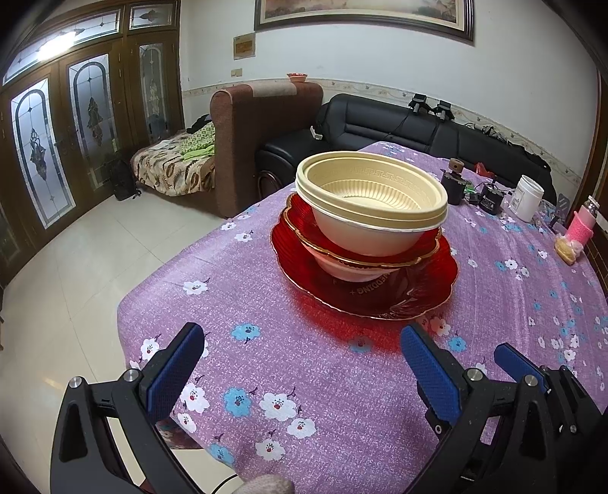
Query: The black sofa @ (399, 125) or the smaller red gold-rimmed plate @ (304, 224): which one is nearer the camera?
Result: the smaller red gold-rimmed plate
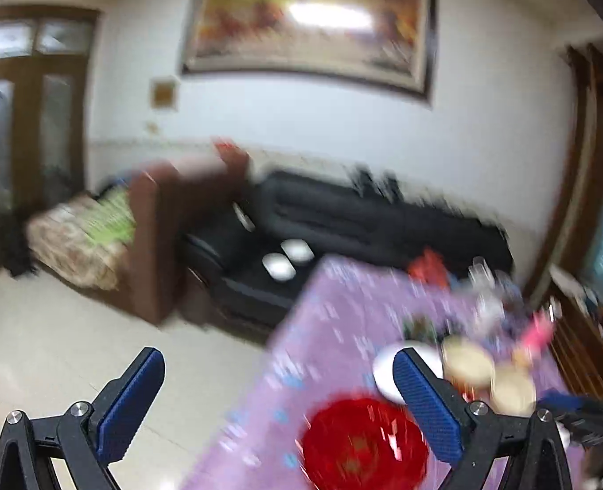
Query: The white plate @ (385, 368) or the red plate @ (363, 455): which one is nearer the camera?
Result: the red plate
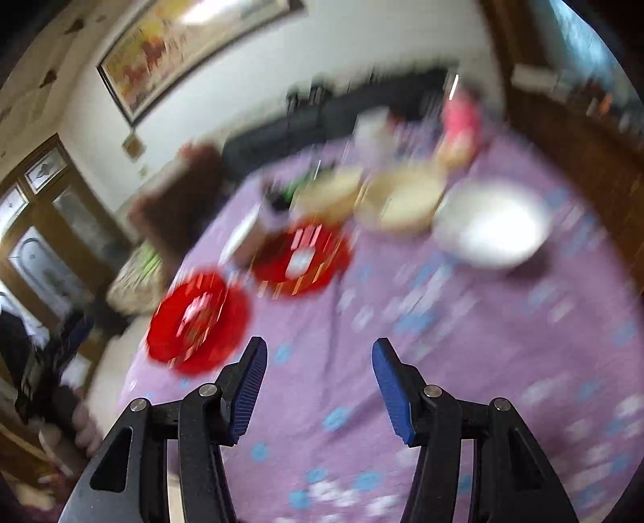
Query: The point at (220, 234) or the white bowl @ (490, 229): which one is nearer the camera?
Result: the white bowl @ (490, 229)
